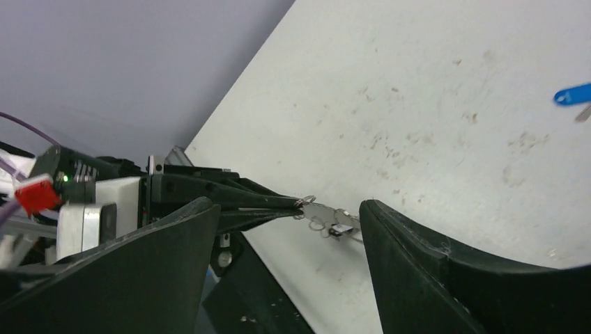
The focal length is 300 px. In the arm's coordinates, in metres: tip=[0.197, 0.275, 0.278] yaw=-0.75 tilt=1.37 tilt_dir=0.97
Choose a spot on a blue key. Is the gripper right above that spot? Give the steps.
Blue key: at (575, 95)
Where the gripper would land: (426, 266)
Offset right in the picture ≈ 0.190 m
Offset up in the picture ≈ 0.167 m
Picture right, in the arm's axes = (cos(yaw), sin(yaw)) = (cos(-0.75), sin(-0.75)) = (0.732, -0.682)
Picture up, in the arm's axes = (-sin(yaw), cos(yaw)) = (0.682, 0.732)
Move = offset right · picture right + offset up · picture up = 0.190 · (0.732, -0.682) + 0.167 · (0.682, 0.732) = (0.253, -0.007) m
New position = tip + move = (0.197, 0.275) + (0.253, -0.007) = (0.450, 0.268) m
Length of the move = √(0.253² + (-0.007)²) = 0.253 m
Lined up (within 0.02 m)? 0.253 ≥ 0.02, so no
